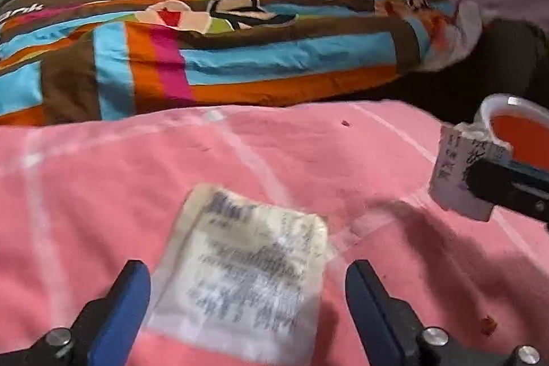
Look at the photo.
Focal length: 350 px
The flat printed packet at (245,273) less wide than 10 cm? yes
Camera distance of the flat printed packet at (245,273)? 12.3 cm
